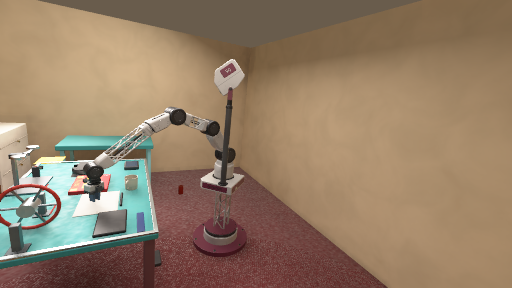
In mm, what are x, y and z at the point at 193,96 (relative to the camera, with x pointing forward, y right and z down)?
(3921, -1095, -832)

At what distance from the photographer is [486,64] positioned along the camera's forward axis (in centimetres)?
140.1

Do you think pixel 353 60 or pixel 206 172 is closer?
pixel 353 60

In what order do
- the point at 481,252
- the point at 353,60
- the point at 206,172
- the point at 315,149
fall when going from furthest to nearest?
the point at 206,172, the point at 315,149, the point at 353,60, the point at 481,252

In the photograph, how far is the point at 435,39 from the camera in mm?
1635

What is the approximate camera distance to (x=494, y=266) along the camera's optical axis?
1.377 m

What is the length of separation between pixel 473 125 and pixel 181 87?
11.979 feet

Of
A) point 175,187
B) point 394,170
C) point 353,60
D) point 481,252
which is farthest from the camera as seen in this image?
point 175,187

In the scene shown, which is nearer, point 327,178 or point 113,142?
point 327,178

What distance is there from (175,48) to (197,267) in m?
3.196

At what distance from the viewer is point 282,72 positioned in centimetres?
331.3

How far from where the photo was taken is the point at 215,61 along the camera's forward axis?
395.2 cm

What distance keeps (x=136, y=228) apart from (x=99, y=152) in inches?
112.28

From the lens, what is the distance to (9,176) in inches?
95.82

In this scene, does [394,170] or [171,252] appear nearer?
[394,170]

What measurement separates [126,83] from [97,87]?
0.380 meters

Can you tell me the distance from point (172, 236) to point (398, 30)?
282.7cm

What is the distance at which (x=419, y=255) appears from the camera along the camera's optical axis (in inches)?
68.47

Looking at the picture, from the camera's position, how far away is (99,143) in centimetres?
289.2

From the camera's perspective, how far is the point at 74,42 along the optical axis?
3.023 meters

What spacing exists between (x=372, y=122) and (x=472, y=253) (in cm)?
115.0

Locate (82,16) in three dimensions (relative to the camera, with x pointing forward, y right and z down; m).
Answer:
(2.998, -2.324, -1.708)

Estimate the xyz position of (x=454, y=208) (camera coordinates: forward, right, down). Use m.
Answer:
(1.547, 1.372, 0.446)
